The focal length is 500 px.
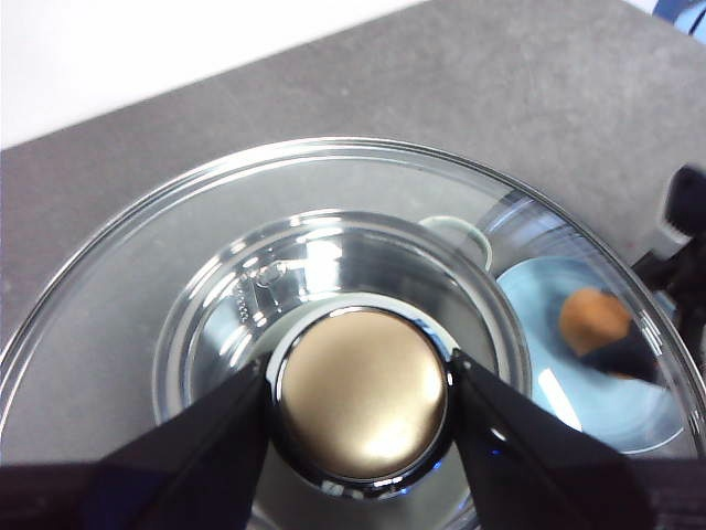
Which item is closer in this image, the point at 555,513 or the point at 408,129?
the point at 555,513

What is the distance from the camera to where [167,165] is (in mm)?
604

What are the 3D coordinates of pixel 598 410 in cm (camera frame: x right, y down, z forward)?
(21.2, 12.9, 44.9)

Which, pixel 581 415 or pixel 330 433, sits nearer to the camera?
pixel 330 433

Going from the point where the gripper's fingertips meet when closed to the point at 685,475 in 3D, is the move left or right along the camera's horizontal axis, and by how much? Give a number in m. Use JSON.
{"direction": "right", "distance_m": 0.035}

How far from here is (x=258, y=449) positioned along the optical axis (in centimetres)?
11.1

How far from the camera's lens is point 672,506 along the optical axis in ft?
0.17

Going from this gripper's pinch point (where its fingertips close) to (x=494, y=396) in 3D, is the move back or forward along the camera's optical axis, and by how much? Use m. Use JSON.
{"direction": "back", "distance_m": 0.022}

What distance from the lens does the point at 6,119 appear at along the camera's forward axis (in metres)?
0.59

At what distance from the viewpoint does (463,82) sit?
718 mm

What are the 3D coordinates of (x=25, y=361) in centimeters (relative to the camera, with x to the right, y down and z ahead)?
(-10.3, 3.0, 15.5)

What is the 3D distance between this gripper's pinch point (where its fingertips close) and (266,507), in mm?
39

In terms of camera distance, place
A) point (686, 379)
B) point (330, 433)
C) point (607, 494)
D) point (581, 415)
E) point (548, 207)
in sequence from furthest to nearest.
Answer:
point (581, 415) > point (548, 207) > point (686, 379) > point (330, 433) > point (607, 494)

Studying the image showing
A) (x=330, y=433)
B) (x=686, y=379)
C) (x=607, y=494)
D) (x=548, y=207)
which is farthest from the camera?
(x=548, y=207)

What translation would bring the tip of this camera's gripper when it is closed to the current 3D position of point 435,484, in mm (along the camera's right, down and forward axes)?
(18, 27, 6)

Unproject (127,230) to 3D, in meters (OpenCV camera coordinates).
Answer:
(-0.082, -0.012, 0.176)

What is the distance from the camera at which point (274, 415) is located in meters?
0.11

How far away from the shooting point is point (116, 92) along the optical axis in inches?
25.77

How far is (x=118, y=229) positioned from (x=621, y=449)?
1.417 feet

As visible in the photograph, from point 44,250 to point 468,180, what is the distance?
505mm

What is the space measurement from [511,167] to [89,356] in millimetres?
506

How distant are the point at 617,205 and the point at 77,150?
65.4 centimetres

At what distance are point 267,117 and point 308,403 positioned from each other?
1.995 feet

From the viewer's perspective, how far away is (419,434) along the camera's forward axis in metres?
0.10

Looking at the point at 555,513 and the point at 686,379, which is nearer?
the point at 555,513

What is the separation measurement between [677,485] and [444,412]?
5.8cm

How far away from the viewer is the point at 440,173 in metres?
0.20
